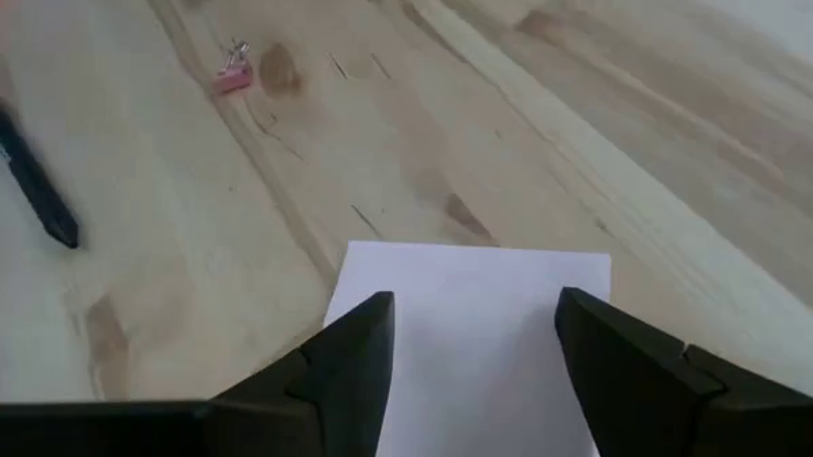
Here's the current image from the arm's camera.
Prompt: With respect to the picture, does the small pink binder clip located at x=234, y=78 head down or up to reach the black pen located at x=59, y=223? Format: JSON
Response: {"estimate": "down"}

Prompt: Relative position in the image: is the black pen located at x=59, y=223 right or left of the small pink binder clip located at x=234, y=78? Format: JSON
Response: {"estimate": "left"}

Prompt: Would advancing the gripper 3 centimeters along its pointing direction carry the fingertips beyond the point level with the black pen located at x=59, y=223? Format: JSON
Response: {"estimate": false}

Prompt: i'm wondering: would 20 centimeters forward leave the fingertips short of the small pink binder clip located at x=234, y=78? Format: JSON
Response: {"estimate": false}

